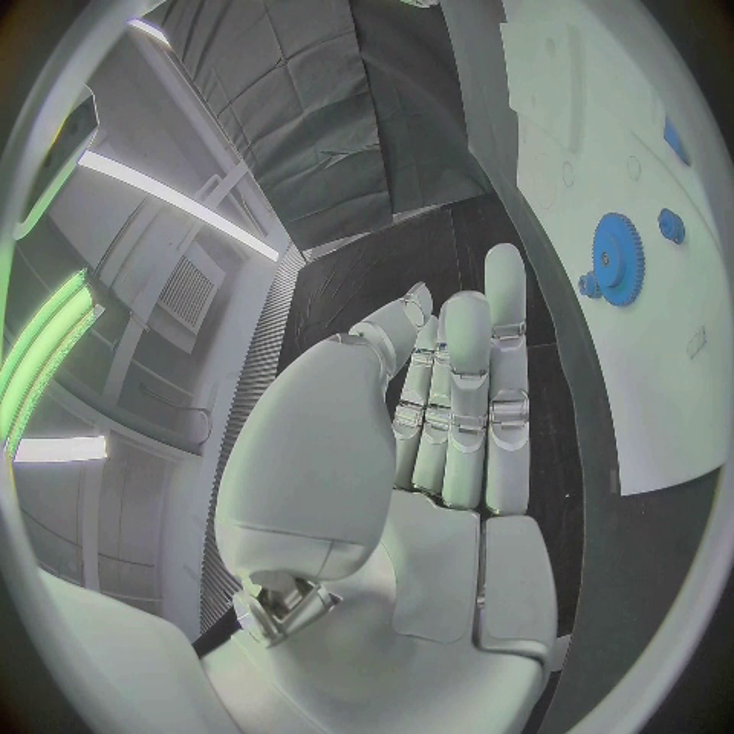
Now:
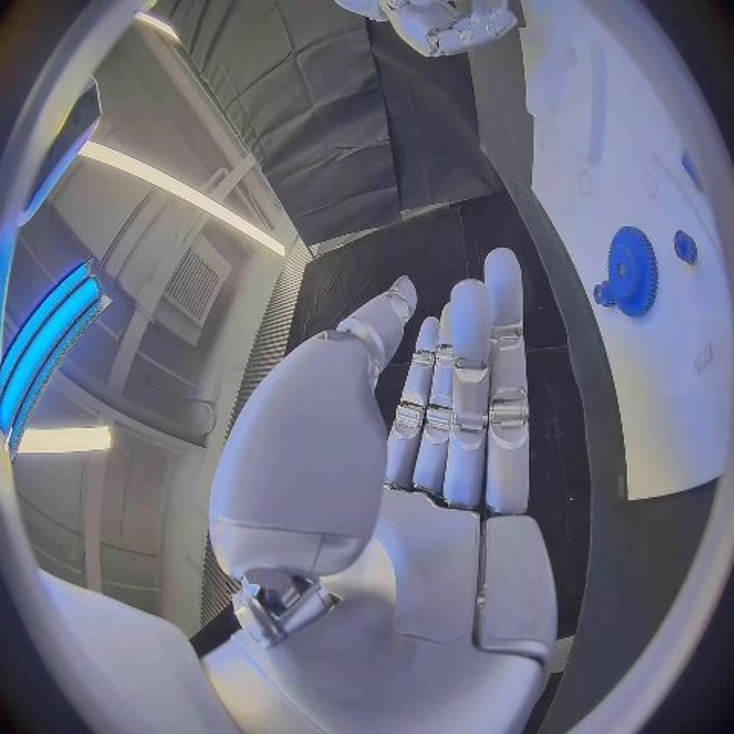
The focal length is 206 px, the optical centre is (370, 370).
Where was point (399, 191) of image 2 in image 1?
[391, 195]
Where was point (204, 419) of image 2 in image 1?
[199, 427]
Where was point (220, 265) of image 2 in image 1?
[214, 272]
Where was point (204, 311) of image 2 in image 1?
[198, 319]
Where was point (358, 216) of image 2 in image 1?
[350, 220]
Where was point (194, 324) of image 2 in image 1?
[189, 332]
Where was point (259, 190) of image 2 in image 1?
[252, 196]
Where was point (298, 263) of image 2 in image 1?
[291, 269]
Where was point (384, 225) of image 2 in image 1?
[376, 229]
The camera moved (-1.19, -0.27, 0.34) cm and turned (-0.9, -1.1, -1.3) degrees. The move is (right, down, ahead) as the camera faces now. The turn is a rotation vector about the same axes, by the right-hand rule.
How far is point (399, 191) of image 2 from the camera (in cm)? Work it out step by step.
Same point in image 1: (391, 195)
Lens distortion: too large to triangulate
Estimated depth ≈ 100.5 cm
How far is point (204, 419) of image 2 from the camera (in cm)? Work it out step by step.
Same point in image 1: (199, 427)
Lens distortion: too large to triangulate
Estimated depth ≈ 136.2 cm
